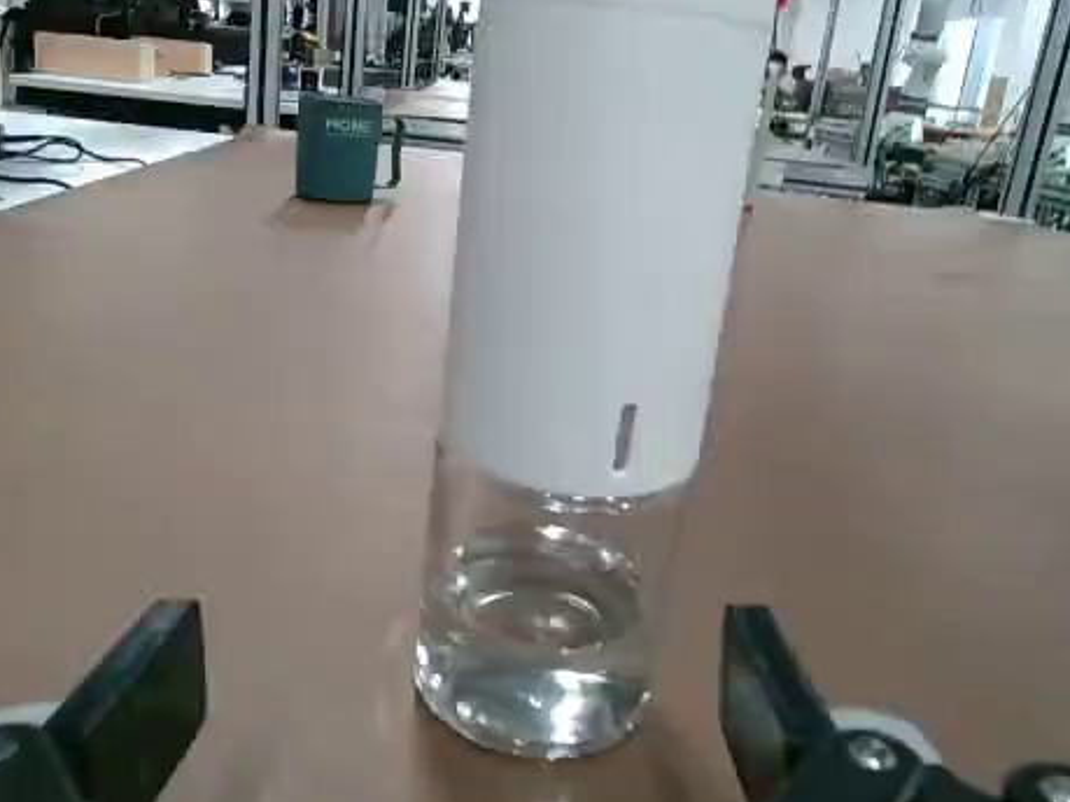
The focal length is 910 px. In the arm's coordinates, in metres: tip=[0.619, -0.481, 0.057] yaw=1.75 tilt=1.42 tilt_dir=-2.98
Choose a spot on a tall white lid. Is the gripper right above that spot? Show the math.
Tall white lid: pixel (607, 192)
Where the gripper would land: below the image
Offset right in the image ≈ 0.018 m
Offset up in the image ≈ 0.037 m
Image right, in the arm's axes = (cos(yaw), sin(yaw)) = (cos(1.75), sin(1.75)) = (-0.178, 0.984)
Image up, in the arm's axes = (-sin(yaw), cos(yaw)) = (-0.984, -0.178)
Move = offset right × image right + offset up × image up = 0.018 × (-0.178, 0.984) + 0.037 × (-0.984, -0.178) = (-0.040, 0.011) m
Goal = tip + move = (0.619, -0.481) + (-0.040, 0.011) = (0.579, -0.470) m
Length of the move = √((-0.040)² + 0.011²) = 0.041 m
Lined up (within 0.02 m)? 0.041 ≥ 0.02, so no
